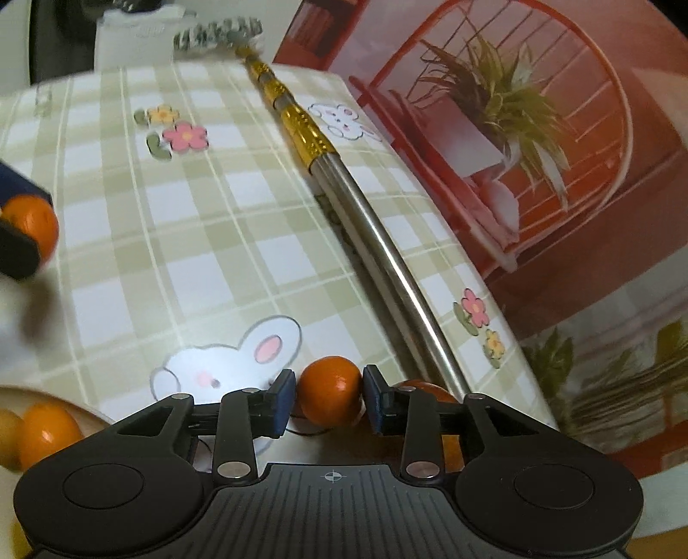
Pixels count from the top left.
Give the depth of pixel (599,209) relative to the camera. Give it in meters. Leave out the unit. 0.311
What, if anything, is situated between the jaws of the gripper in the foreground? A small, round orange item.
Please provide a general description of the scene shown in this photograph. A black gripper is positioned above a table dressed with a patterned cloth, on which a metal rod with a gold-coloured section is visible. Several small, round orange items appear in the view, some of them in a dish at the lower left. Behind the table is a backdrop showing a potted plant and a round-backed chair.
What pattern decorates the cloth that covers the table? The cloth has a pale green and white checked pattern with cartoon rabbits and flowers.
